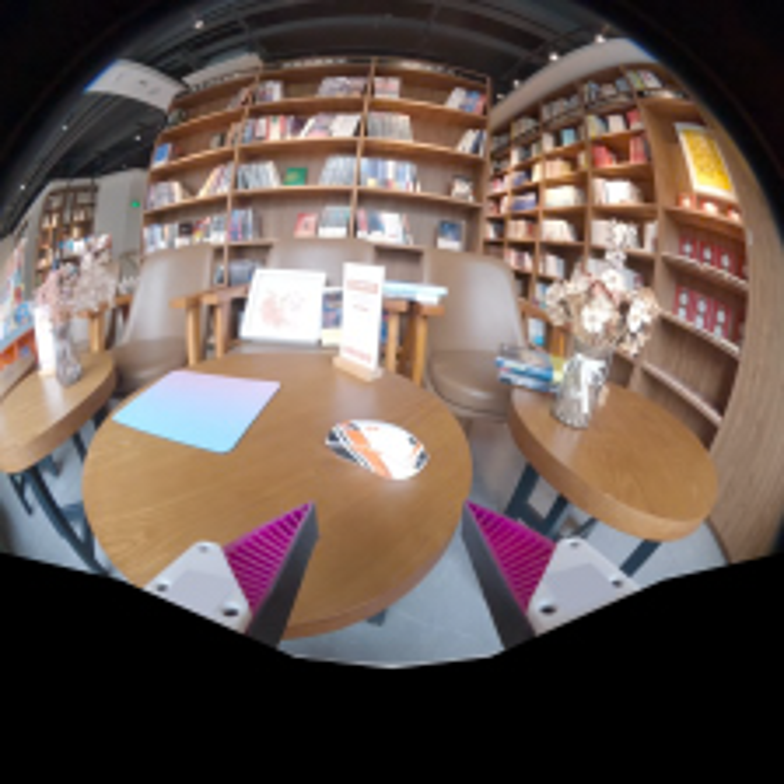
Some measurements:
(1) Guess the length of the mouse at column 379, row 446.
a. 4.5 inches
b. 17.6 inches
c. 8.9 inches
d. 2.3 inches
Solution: a.
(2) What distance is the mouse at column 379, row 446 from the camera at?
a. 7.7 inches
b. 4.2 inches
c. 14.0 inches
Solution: c.
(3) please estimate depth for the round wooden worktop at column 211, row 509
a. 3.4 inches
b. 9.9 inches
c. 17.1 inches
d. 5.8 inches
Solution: b.
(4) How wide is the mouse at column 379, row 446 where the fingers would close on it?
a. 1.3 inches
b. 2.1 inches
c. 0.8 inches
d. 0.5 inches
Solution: b.
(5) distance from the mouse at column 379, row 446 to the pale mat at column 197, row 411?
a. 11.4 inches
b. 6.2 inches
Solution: a.
